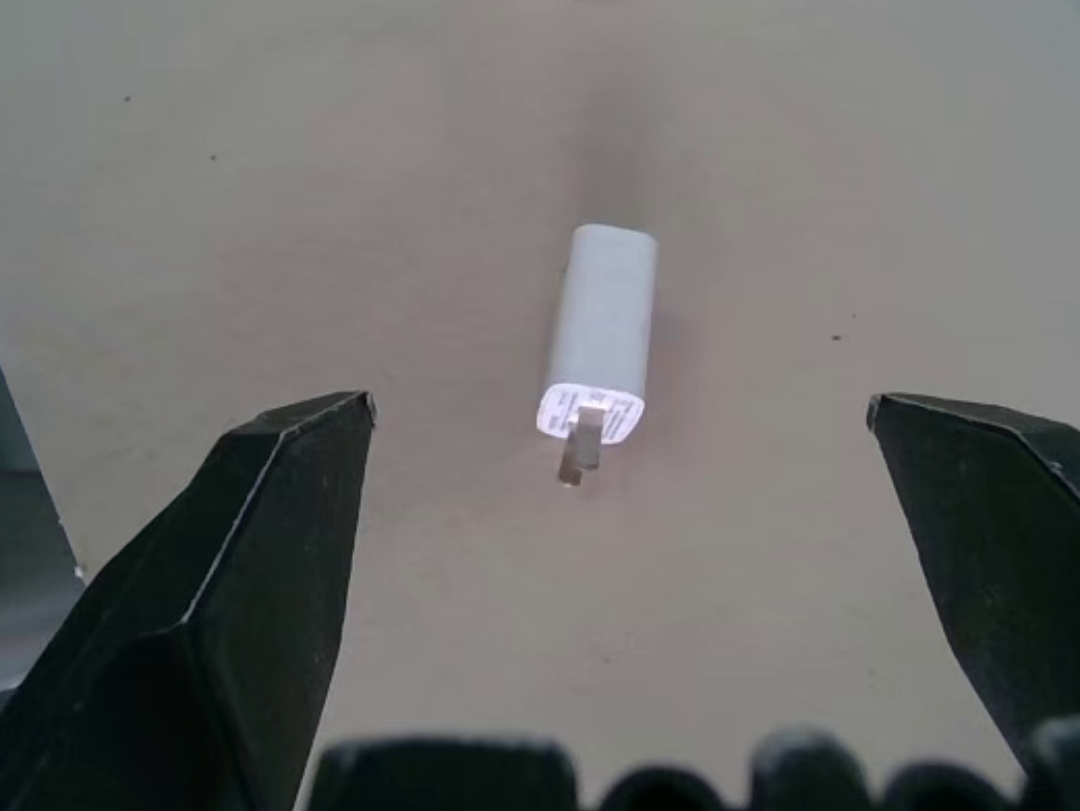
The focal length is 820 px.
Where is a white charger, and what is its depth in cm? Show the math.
Position in the image: (591, 407)
Endpoints: (576, 484), (625, 231)
Size in pixels = √((625 − 576)² + (484 − 231)²) = 258 px
Real size ≈ 6.7 cm
Depth = focal length × real size ÷ size in pixels = 820 × 6.7 ÷ 258 = 21.3 cm
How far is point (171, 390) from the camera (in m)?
0.21
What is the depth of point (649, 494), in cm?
21.3
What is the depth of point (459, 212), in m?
0.25
